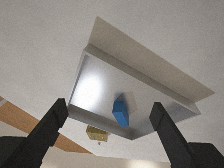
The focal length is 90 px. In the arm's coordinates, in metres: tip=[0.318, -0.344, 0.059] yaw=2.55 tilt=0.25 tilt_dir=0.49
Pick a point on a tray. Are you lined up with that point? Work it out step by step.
Tray: at (119, 87)
Spot straight below the gripper: (116, 70)
Error right in the image ≈ 0.010 m
Error up in the image ≈ -0.061 m
Image right, in the arm's axes = (cos(yaw), sin(yaw)) = (cos(2.55), sin(2.55)) = (-0.830, 0.558)
Image up, in the arm's axes = (-sin(yaw), cos(yaw)) = (-0.558, -0.830)
Move = error right × image right + error up × image up = 0.010 × (-0.830, 0.558) + (-0.061) × (-0.558, -0.830) = (0.026, 0.056) m
Target = tip + move = (0.318, -0.344) + (0.026, 0.056) = (0.344, -0.288) m
Length of the move = √(0.026² + 0.056²) = 0.062 m
Lined up (within 0.02 m)? 0.062 ≥ 0.02, so no
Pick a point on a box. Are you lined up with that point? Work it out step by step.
Box: at (96, 134)
Spot straight below the gripper: (116, 70)
Error right in the image ≈ -0.053 m
Error up in the image ≈ -0.302 m
Image right, in the arm's axes = (cos(yaw), sin(yaw)) = (cos(2.55), sin(2.55)) = (-0.830, 0.558)
Image up, in the arm's axes = (-sin(yaw), cos(yaw)) = (-0.558, -0.830)
Move = error right × image right + error up × image up = -0.053 × (-0.830, 0.558) + (-0.302) × (-0.558, -0.830) = (0.213, 0.221) m
Target = tip + move = (0.318, -0.344) + (0.213, 0.221) = (0.531, -0.123) m
Length of the move = √(0.213² + 0.221²) = 0.307 m
Lined up (within 0.02 m)? 0.307 ≥ 0.02, so no
